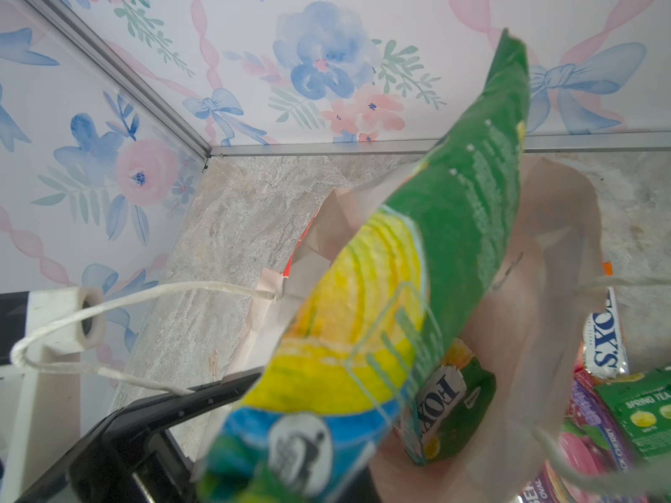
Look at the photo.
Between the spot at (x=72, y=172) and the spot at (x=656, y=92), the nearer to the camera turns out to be the spot at (x=656, y=92).
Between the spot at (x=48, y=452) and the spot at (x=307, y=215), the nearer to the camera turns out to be the spot at (x=48, y=452).
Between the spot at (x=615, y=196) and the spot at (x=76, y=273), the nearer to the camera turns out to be the spot at (x=615, y=196).
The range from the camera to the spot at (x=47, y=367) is 12.7 centimeters.
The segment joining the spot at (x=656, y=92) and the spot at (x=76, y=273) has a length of 89.0 centimeters.
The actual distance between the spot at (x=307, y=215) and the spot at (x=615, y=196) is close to 42.5 centimeters.
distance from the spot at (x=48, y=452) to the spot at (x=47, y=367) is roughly 4.0 centimeters
